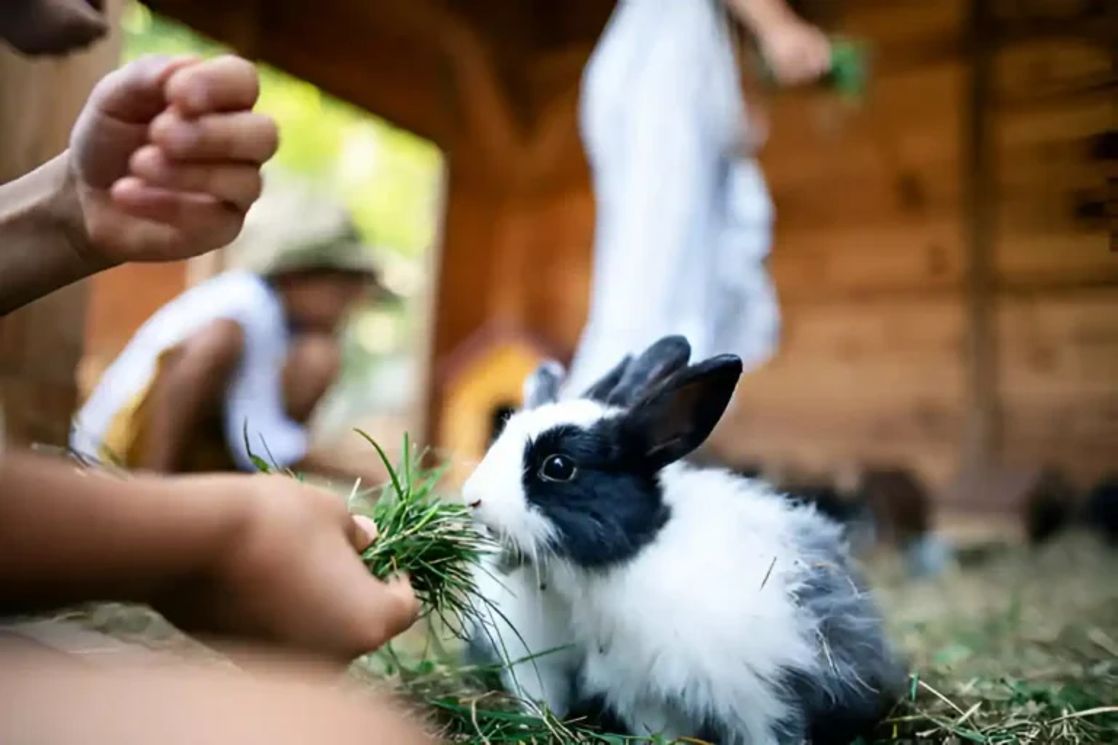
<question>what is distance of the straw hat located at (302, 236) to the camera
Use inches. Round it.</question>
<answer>123</answer>
